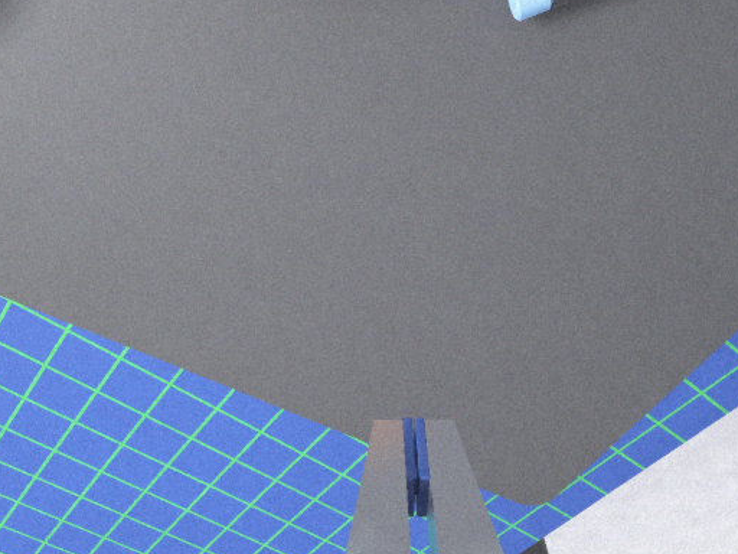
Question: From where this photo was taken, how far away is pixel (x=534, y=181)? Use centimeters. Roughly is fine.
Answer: Looks like 26 cm.

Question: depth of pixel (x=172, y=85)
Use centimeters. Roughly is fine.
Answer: The depth is 24 cm.

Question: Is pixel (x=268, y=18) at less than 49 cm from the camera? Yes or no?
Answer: yes

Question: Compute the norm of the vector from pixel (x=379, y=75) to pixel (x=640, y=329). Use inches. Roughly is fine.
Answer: approx 7 in

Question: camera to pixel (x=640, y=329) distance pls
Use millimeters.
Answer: Somewhere near 300 mm.

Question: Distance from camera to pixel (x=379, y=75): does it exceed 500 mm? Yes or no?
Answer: no

